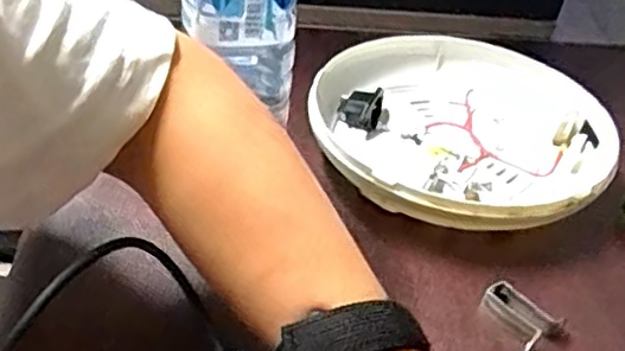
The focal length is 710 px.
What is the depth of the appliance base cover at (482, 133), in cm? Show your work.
Opposite edges: (307, 106), (618, 161)
Actual size ≈ 22.0 cm
Apparent size = sqrt((618 - 307)^2 + (161 - 106)^2) = 316 px
Distance from the camera = focal length * actual size / apparent size = 710 * 22.0 / 316 = 49.4 cm
